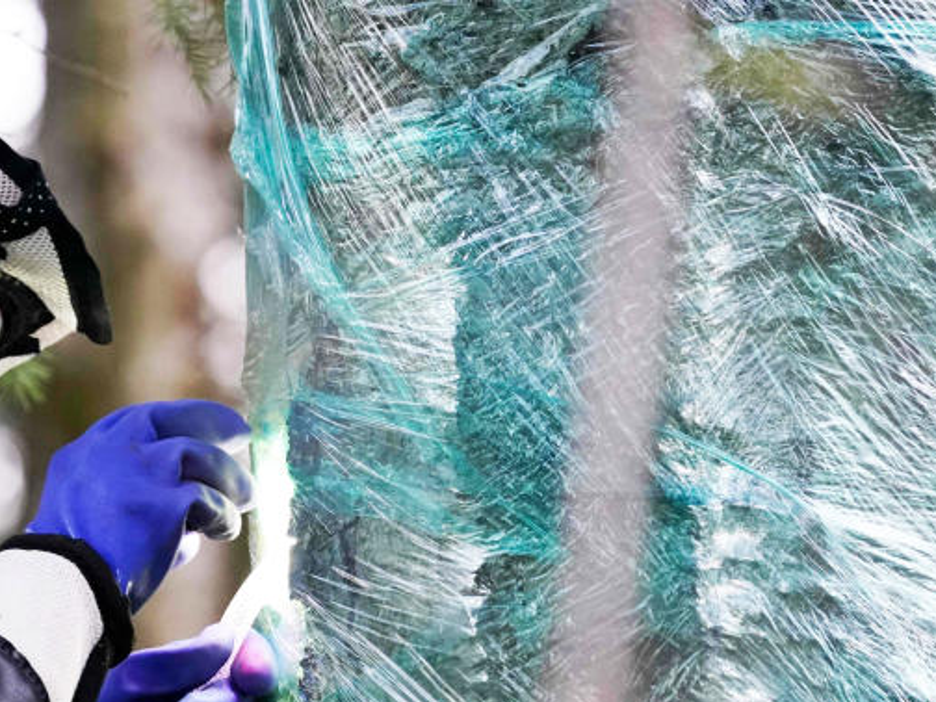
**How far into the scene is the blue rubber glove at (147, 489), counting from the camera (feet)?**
7.2 ft

